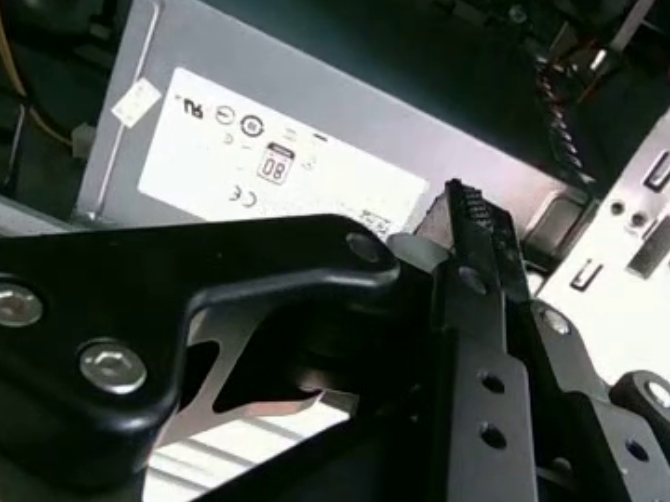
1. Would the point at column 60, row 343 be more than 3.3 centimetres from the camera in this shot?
Yes
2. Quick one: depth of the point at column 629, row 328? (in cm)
About 41.6 centimetres
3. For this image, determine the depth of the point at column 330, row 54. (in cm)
About 21.3 centimetres
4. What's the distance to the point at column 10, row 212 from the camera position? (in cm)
About 23.2 centimetres
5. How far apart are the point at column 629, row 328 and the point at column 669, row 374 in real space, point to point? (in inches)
About 1.8 inches
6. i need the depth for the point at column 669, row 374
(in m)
About 0.429 metres
